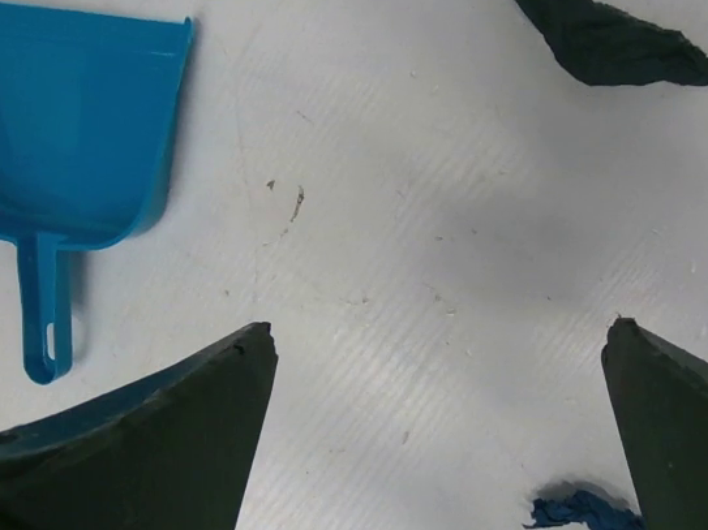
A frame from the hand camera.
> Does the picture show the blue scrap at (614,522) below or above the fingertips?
The blue scrap at (614,522) appears below the fingertips in the picture.
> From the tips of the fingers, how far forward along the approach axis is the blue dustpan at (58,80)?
16.4cm from the fingertips.
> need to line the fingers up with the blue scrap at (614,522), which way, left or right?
Right!
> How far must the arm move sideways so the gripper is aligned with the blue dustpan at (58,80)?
Close to 18.7cm to the left.
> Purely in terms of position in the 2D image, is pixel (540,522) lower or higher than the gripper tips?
In the 2D image, pixel (540,522) appears lower than the gripper tips.
